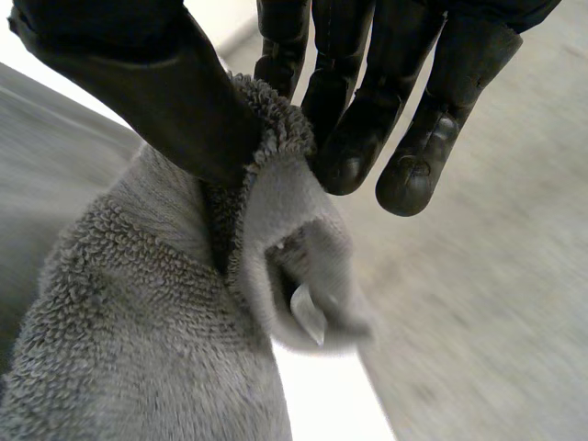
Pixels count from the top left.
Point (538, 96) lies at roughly 0.524 m from the camera.
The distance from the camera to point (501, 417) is 0.488 m.
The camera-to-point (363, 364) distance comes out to 0.578 m.
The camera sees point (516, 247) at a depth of 0.510 m.
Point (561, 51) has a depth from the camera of 0.519 m.
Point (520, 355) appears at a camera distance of 0.489 m.
